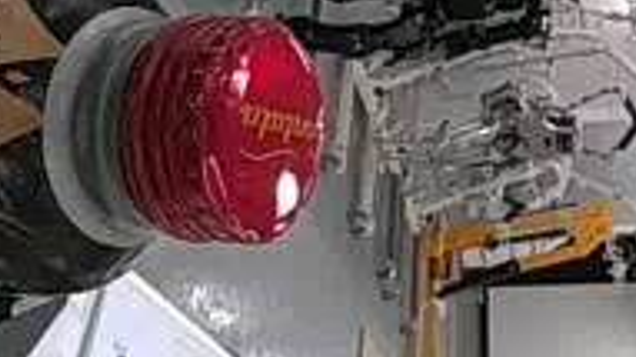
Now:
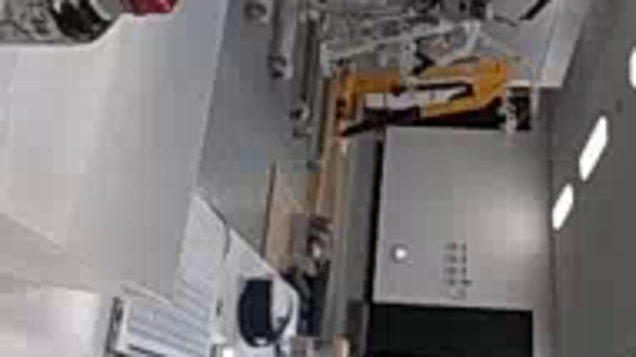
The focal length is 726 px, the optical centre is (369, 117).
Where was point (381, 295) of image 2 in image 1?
out of view
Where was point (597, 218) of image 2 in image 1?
out of view
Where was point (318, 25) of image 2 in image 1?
[400, 178]
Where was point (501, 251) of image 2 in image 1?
out of view
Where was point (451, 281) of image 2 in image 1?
out of view
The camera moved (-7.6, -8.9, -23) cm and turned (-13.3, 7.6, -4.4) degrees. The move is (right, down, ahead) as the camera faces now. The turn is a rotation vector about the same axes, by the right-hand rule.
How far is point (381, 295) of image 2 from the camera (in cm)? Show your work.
Match in image 1: out of view, so can't triangulate
Estimated depth ~ 877.5 cm
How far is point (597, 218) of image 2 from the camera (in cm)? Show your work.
Match in image 1: out of view, so can't triangulate
Estimated depth ~ 712.6 cm
